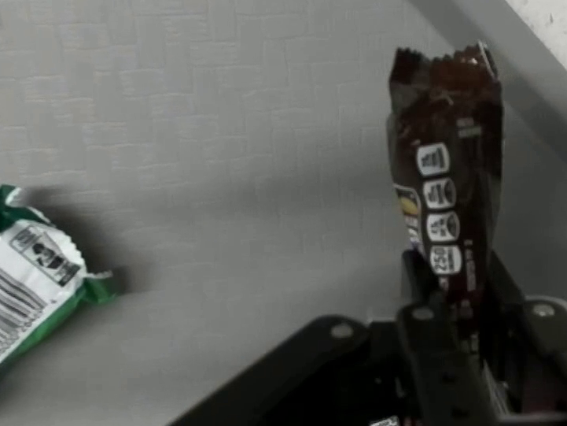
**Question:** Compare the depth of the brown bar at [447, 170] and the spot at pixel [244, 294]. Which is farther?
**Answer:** The spot at pixel [244, 294]

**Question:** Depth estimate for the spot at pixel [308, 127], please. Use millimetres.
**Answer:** About 213 millimetres

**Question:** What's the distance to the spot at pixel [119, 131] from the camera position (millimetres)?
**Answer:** About 212 millimetres

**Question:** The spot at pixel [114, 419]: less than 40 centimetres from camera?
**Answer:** Yes

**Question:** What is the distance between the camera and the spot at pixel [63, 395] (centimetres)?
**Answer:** About 25.1 centimetres

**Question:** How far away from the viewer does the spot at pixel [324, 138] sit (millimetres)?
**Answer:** About 215 millimetres

